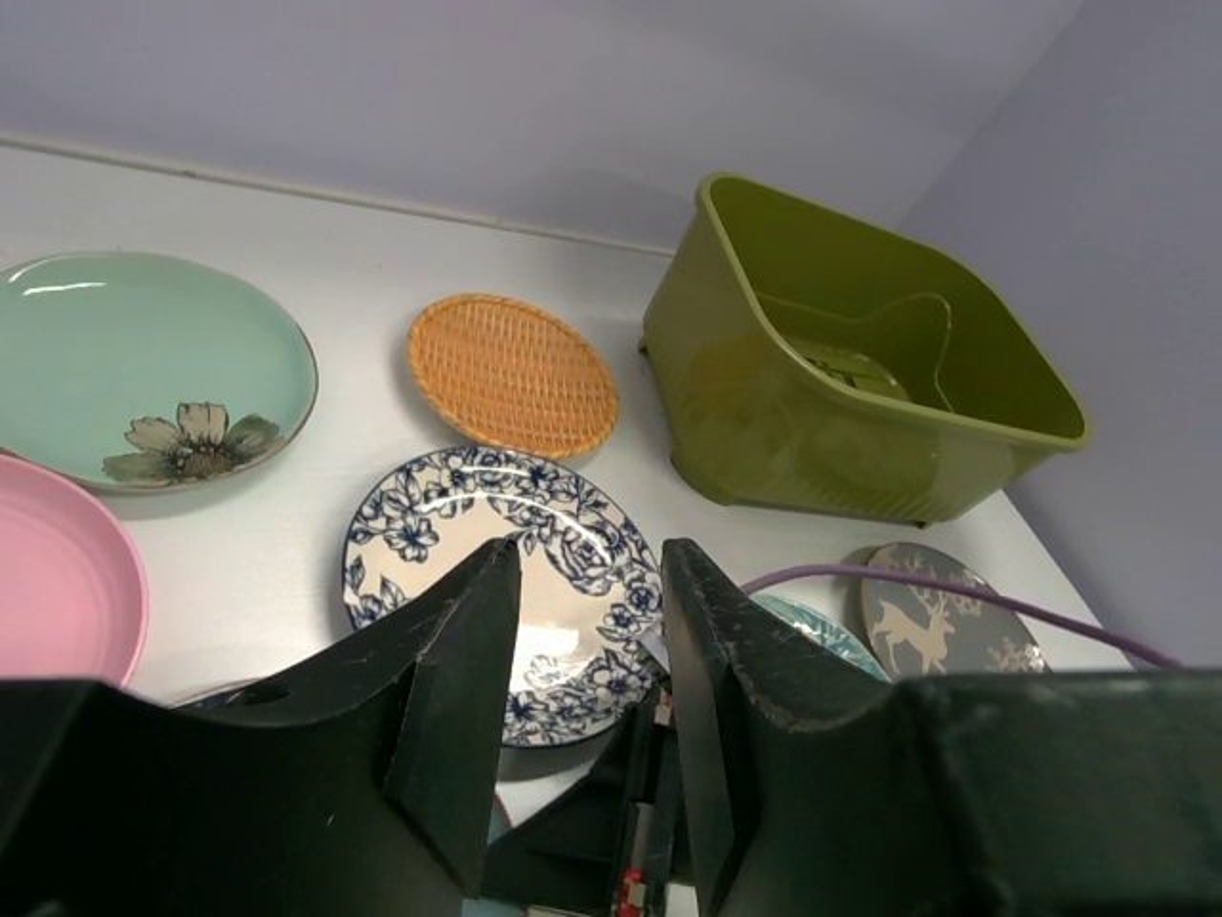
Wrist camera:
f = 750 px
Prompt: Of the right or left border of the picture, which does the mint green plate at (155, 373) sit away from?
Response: right

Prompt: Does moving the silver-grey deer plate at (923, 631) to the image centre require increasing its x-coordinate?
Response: no

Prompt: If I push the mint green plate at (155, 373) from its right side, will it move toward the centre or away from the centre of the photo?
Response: away from the centre

